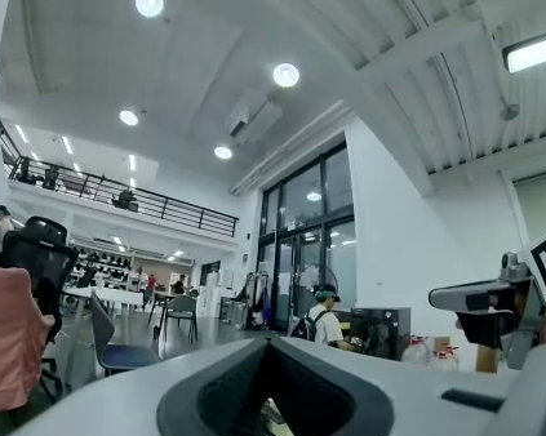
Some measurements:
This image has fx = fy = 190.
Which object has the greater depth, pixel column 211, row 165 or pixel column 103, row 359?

Pixel column 211, row 165.

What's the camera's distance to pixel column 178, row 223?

546 centimetres.

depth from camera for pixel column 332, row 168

458 centimetres.

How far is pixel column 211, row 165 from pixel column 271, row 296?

483 centimetres.

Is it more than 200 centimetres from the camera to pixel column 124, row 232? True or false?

True.

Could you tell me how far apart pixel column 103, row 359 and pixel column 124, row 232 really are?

570 centimetres.

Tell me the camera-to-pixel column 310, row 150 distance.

473 centimetres.

